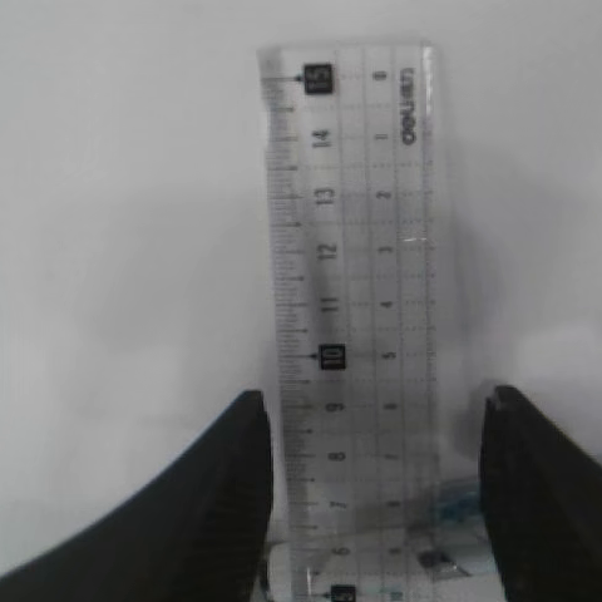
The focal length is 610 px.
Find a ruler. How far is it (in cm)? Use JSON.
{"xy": [349, 143], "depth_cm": 11.1}
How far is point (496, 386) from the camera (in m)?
0.123
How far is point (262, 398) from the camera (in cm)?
11.4
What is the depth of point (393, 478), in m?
0.125
